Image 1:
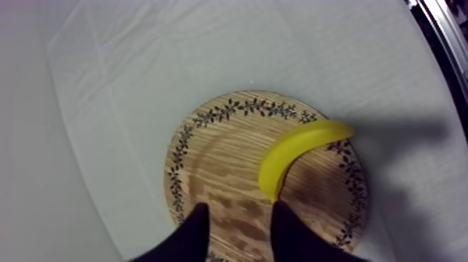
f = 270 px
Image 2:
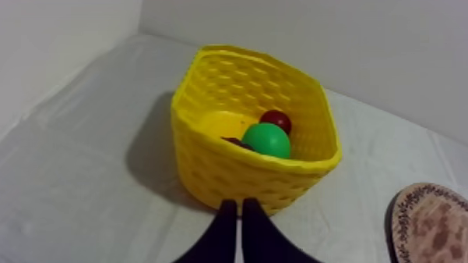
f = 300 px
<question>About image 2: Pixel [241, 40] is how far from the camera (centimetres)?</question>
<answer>59.8 centimeters</answer>
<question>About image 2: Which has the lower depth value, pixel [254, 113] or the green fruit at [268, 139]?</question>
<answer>The green fruit at [268, 139]</answer>
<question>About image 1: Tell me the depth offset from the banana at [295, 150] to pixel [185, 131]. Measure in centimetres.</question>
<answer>7.3 centimeters</answer>
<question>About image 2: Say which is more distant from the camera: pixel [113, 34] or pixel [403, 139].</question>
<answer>Pixel [113, 34]</answer>
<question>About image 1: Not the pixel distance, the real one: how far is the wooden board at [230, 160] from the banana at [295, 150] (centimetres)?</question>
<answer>9.4 centimeters</answer>
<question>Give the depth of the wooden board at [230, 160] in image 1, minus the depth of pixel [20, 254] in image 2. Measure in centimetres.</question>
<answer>15.1 centimeters</answer>
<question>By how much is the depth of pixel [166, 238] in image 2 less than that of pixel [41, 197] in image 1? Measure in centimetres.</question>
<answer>23.0 centimeters</answer>
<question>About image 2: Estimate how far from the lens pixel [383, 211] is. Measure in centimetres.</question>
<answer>32.6 centimeters</answer>
